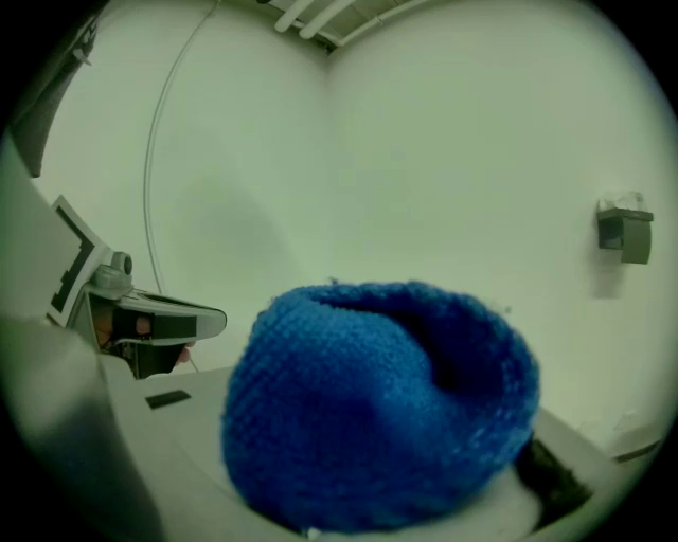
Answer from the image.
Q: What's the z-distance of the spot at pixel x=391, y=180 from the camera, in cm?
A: 53 centimetres.
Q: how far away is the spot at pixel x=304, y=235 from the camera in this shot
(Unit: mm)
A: 655 millimetres.
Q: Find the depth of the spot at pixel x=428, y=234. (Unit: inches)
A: 19 inches.
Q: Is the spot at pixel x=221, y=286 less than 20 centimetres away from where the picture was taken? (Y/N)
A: N.
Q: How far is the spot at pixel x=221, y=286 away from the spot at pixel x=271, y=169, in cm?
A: 45 centimetres.
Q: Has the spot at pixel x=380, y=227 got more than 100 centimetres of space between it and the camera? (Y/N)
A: N.
